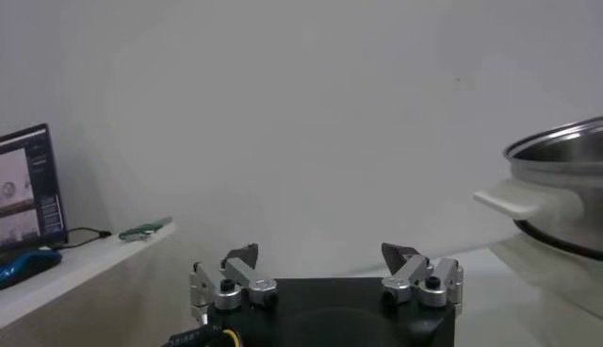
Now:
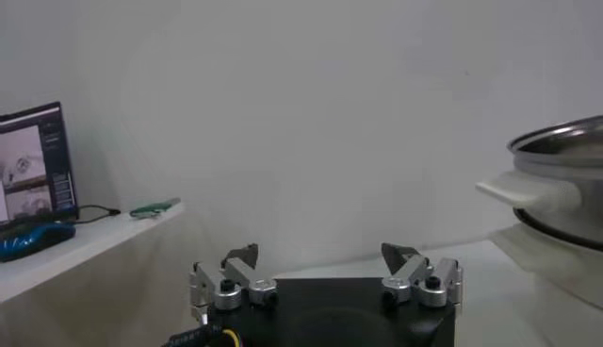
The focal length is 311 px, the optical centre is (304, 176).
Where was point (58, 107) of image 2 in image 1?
[45, 128]
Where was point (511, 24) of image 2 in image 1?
[498, 32]
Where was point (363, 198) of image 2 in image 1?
[359, 210]
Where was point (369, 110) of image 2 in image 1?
[362, 121]
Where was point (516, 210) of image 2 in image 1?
[518, 222]
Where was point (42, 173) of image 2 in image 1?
[29, 196]
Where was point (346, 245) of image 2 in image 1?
[344, 259]
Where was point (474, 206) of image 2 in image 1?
[472, 213]
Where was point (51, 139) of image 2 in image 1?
[38, 161]
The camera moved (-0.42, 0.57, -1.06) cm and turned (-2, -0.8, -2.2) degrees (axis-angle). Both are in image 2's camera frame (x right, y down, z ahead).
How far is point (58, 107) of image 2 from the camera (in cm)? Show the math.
Same point in image 1: (45, 128)
Lens distortion: small
Corrected for the turn = (45, 128) rotated by (2, 0.8, 2.2) degrees = (53, 108)
Parallax in x = 53 - 58 = -5 px, too small to triangulate
Depth by eye ≈ 65.6 cm
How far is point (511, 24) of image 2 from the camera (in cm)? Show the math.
Same point in image 1: (498, 32)
Lens distortion: small
Corrected for the turn = (498, 32) rotated by (2, 0.8, 2.2) degrees = (513, 25)
Parallax in x = 513 - 511 = 2 px, too small to triangulate
Depth by eye ≈ 55.0 cm
